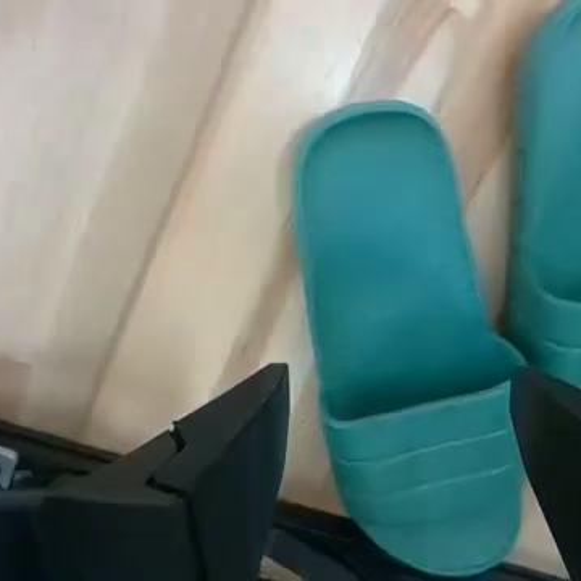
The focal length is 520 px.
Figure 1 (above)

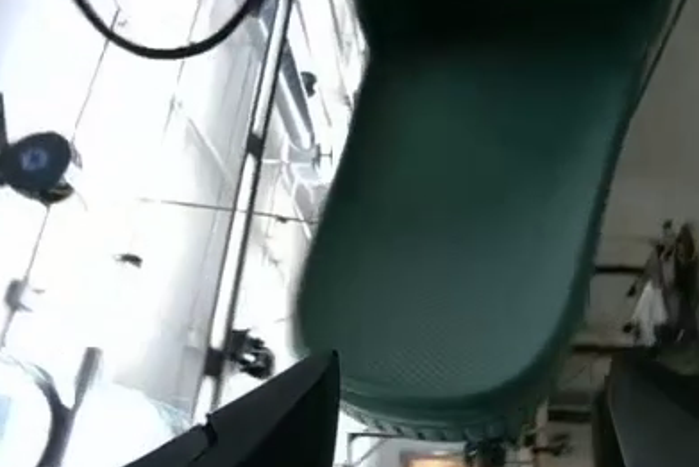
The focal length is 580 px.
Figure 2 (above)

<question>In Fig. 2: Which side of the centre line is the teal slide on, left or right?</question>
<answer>right</answer>
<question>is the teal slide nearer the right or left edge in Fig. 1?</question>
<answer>right</answer>
